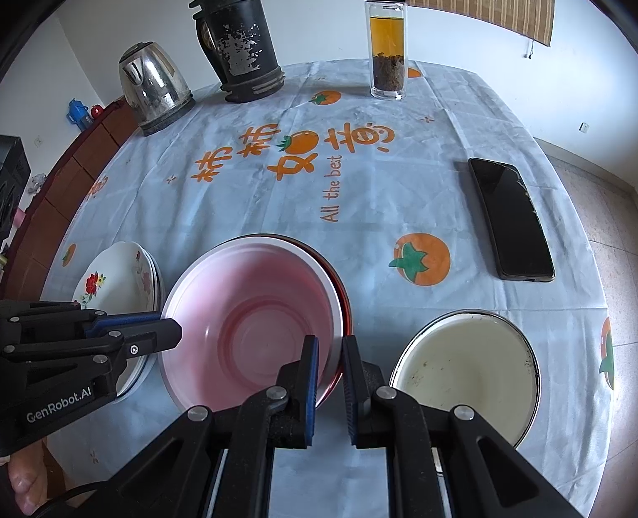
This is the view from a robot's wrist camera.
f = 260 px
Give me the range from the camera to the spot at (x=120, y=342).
Roughly 8.9 centimeters.
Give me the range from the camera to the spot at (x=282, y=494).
Roughly 13.1 centimeters.
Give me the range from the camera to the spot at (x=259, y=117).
Roughly 38.5 centimeters.
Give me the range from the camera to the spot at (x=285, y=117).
Roughly 36.8 centimeters.
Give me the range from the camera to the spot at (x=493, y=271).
Roughly 19.5 centimeters.
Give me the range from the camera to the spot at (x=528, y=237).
Roughly 19.7 centimeters.
